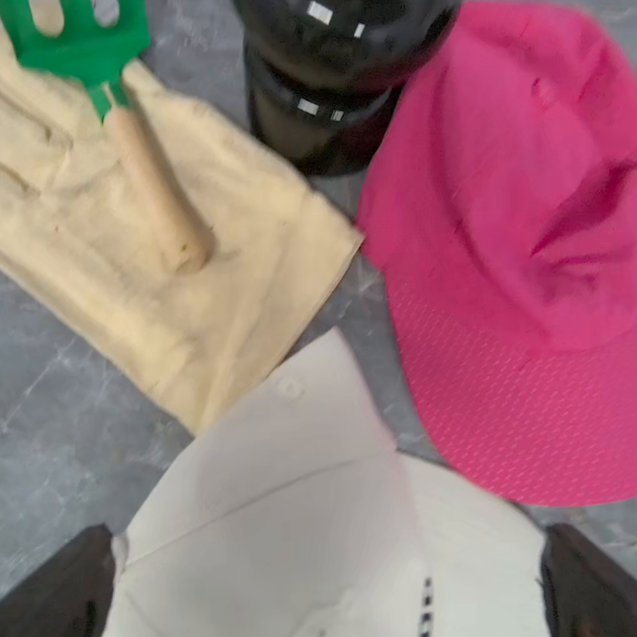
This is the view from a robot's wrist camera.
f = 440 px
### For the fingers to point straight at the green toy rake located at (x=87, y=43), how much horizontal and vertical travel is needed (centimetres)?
Left: 12.6 cm / up: 9.9 cm

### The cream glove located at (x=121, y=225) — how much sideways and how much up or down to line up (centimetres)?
Left: 10.5 cm / up: 1.7 cm

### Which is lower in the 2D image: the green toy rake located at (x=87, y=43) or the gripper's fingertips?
The gripper's fingertips

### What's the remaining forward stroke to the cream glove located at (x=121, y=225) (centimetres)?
Approx. 16.5 cm

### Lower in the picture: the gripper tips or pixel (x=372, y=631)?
Pixel (x=372, y=631)

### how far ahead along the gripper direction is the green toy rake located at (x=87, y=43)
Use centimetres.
Approx. 21.3 cm

